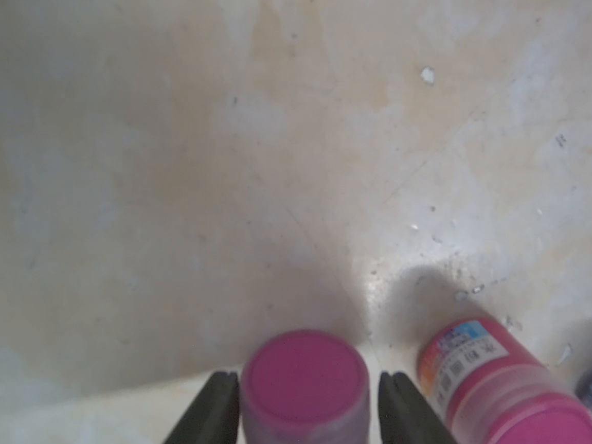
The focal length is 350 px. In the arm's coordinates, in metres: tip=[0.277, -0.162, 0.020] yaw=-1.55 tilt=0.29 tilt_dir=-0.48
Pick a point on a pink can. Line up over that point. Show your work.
Pink can: at (303, 372)
Spot straight below the gripper: (296, 377)
Offset right in the image ~ 0.001 m
Offset up in the image ~ 0.005 m
Image right, in the arm's axes = (cos(yaw), sin(yaw)) = (cos(-1.55), sin(-1.55)) = (0.021, -1.000)
Image up, in the arm's axes = (-sin(yaw), cos(yaw)) = (1.000, 0.021)
Move = offset right * image right + offset up * image up = 0.001 * (0.021, -1.000) + 0.005 * (1.000, 0.021) = (0.005, -0.001) m
Goal = tip + move = (0.277, -0.162) + (0.005, -0.001) = (0.282, -0.163) m
Distance to move = sqrt(0.005**2 + (-0.001)**2) = 0.005 m
Lined up before the move (within 0.02 m)? 0.005 < 0.02, so yes
